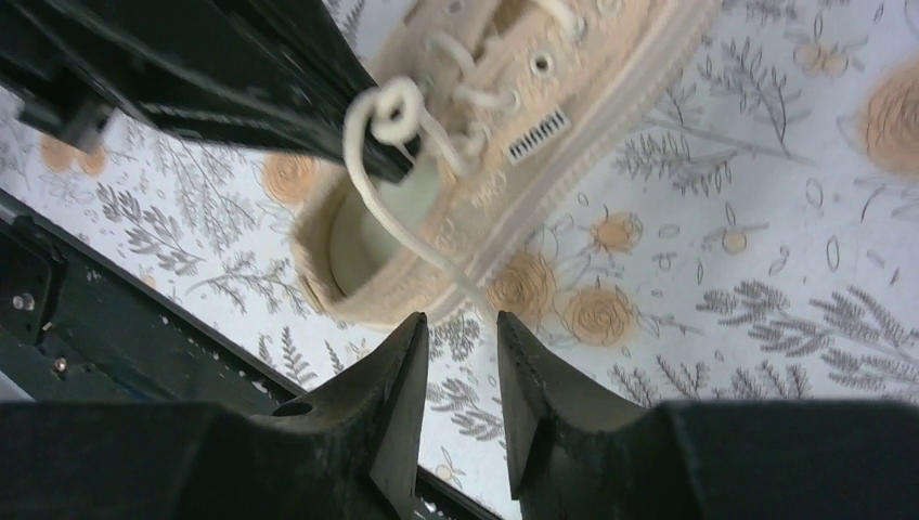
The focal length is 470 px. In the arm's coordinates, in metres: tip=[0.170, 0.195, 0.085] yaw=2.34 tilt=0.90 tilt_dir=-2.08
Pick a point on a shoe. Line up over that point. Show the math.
Shoe: pixel (521, 80)
Where the gripper would land: (524, 298)
Error right in the picture: about 0.015 m
Error up in the picture: about 0.082 m
Picture right, in the arm's axes = (cos(yaw), sin(yaw)) = (cos(2.34), sin(2.34)) = (-0.696, 0.718)
Picture up, in the arm's axes = (-sin(yaw), cos(yaw)) = (-0.718, -0.696)
Move = error right * picture right + error up * picture up = 0.015 * (-0.696, 0.718) + 0.082 * (-0.718, -0.696) = (-0.069, -0.046) m
Target = tip + move = (0.170, 0.195) + (-0.069, -0.046) = (0.101, 0.149) m
Length of the move = sqrt((-0.069)^2 + (-0.046)^2) = 0.083 m
Lined up already (within 0.02 m)? 0.083 >= 0.02, so no
